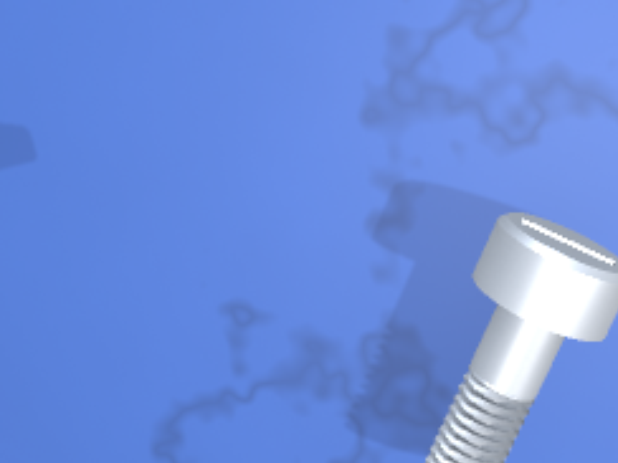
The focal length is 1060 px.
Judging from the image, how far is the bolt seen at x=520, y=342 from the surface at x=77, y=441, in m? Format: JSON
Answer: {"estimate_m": 0.12}
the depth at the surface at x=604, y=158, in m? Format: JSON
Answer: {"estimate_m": 0.22}
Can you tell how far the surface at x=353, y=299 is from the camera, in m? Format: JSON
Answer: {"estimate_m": 0.25}
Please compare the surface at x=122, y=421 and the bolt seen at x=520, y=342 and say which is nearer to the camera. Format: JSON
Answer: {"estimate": "bolt seen at x=520, y=342"}
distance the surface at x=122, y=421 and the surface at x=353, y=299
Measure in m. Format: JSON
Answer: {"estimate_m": 0.07}
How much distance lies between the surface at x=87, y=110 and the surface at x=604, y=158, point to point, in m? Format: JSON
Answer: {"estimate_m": 0.12}
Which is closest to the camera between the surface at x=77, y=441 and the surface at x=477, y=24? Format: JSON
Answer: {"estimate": "surface at x=477, y=24"}
